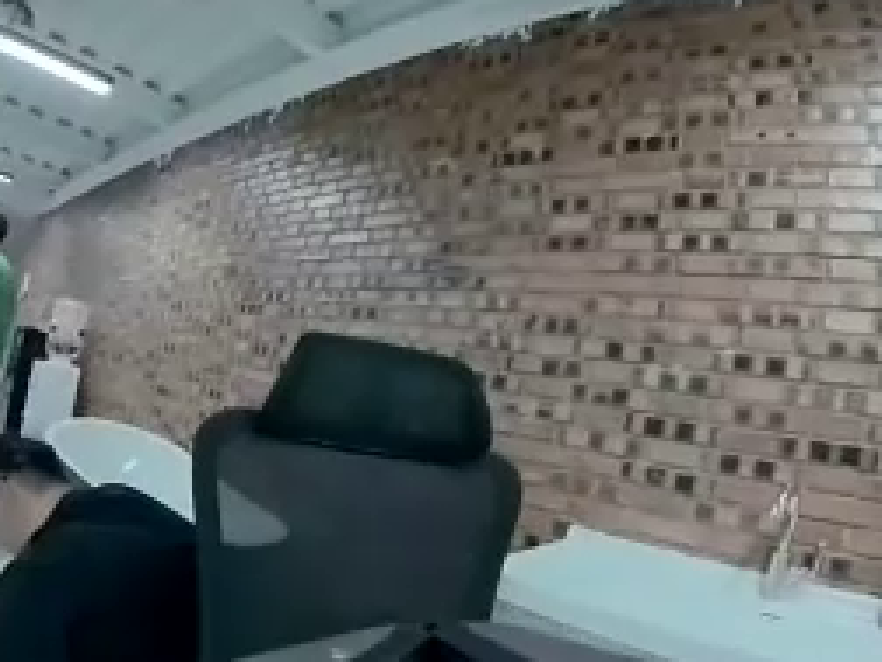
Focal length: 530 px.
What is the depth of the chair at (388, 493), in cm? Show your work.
True size ≈ 49.8 cm
Edge pixels: (193, 501), (519, 489)
Apparent size = sqrt((519 - 193)^2 + (501 - 489)^2) = 326 px
Depth = focal length * true size / apparent size = 530 * 49.8 / 326 = 81.0 cm
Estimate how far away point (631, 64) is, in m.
1.401
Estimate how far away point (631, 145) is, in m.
1.370
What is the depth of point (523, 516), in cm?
140.5
